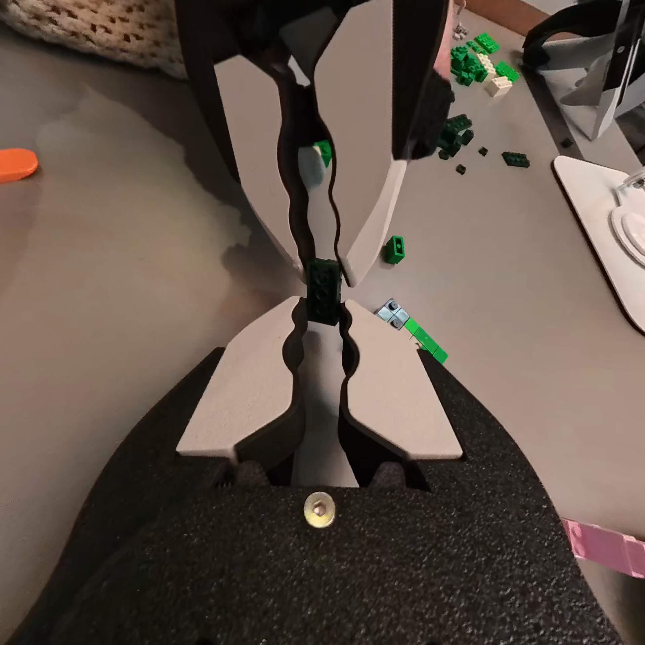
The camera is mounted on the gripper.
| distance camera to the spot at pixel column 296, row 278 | 16.7 cm |
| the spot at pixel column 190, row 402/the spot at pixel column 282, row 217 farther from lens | the spot at pixel column 282, row 217 |
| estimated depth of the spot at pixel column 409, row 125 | 8.7 cm |
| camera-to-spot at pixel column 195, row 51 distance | 10.3 cm |
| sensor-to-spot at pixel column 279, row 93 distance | 9.8 cm |
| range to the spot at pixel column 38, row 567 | 9.7 cm |
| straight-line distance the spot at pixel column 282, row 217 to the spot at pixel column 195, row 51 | 6.6 cm |
